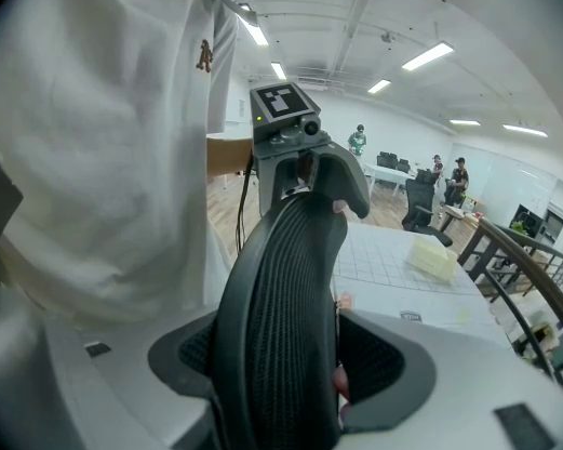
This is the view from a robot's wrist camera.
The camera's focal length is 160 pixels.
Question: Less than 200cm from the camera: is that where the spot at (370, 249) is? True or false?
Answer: True.

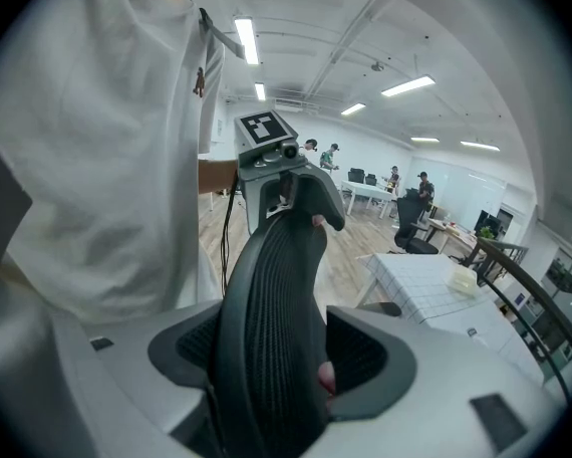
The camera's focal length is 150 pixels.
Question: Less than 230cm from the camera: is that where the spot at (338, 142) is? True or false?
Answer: False.

